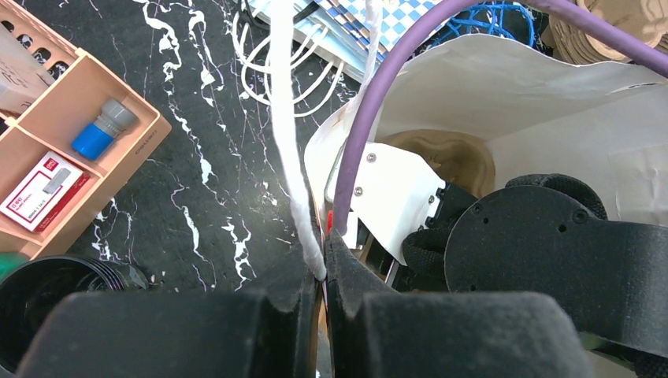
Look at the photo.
From the look of it, point (19, 24) is 364 mm from the camera.
The camera depth at point (18, 99) is 283 mm.
Seen from the camera, point (121, 53) lies at a depth of 384 mm.
